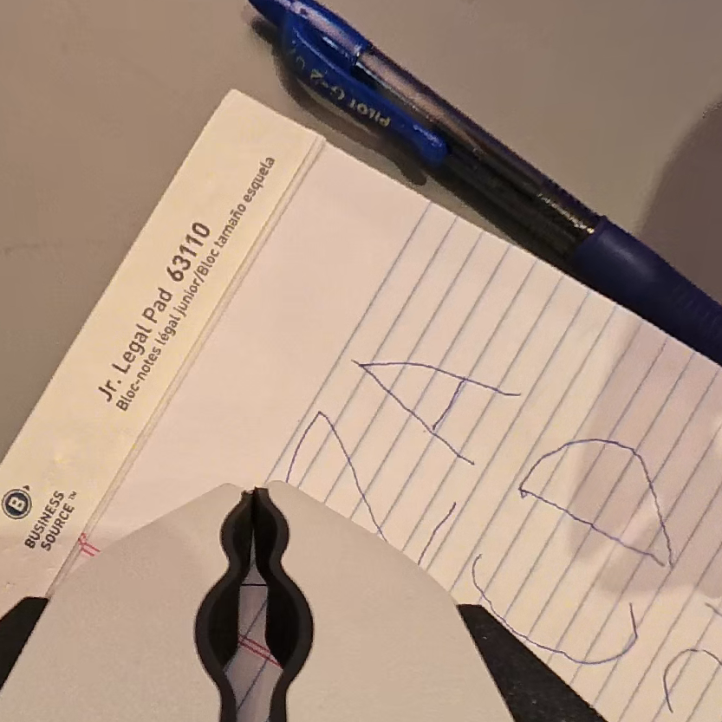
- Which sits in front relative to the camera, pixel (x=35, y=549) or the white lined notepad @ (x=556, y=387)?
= pixel (x=35, y=549)
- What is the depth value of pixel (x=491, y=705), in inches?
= 3.0
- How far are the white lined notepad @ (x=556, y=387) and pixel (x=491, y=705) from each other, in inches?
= 3.7
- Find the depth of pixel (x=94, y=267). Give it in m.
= 0.154
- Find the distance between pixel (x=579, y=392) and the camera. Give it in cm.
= 16.2
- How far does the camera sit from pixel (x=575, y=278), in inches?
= 6.7
